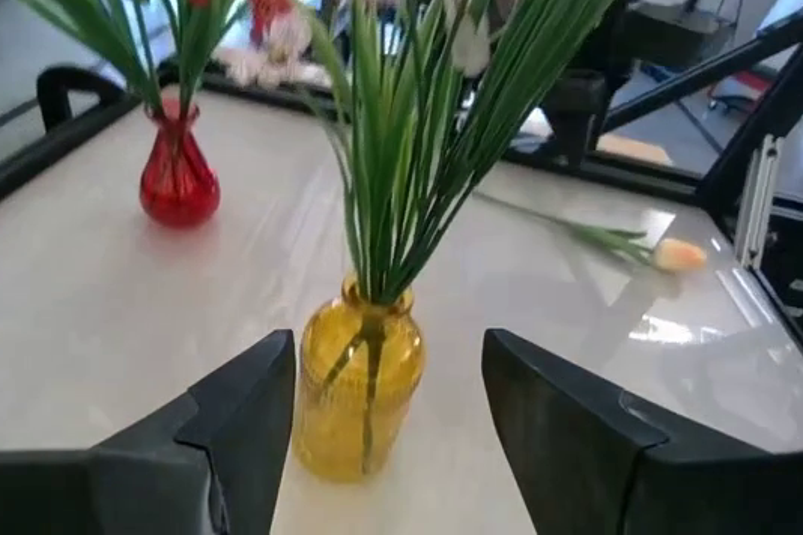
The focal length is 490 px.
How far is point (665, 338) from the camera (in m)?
0.429
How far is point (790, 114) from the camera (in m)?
0.540
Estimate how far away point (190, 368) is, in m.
0.330
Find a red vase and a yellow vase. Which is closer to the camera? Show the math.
Red vase: pixel (178, 182), depth ≈ 41.4 cm
Yellow vase: pixel (342, 412), depth ≈ 24.2 cm
Compare the depths: 24.2 < 41.4
Closer to the camera: yellow vase
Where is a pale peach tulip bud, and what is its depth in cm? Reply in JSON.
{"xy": [678, 256], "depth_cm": 49.1}
